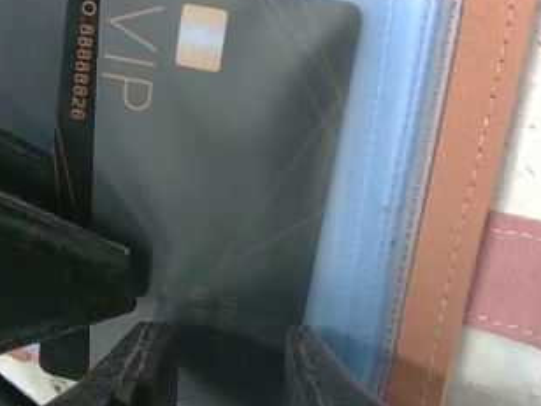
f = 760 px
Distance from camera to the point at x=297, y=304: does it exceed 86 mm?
yes
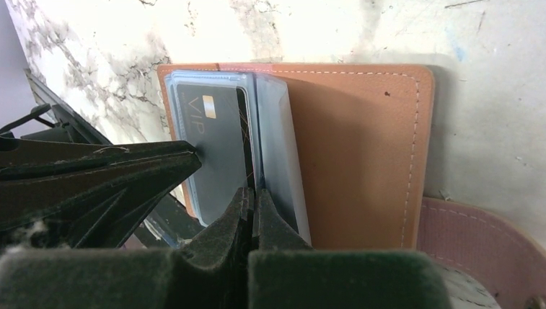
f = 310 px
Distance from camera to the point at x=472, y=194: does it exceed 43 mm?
yes
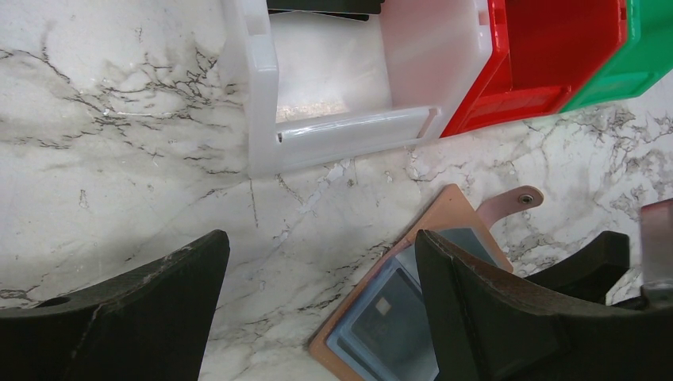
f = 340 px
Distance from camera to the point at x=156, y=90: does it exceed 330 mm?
no
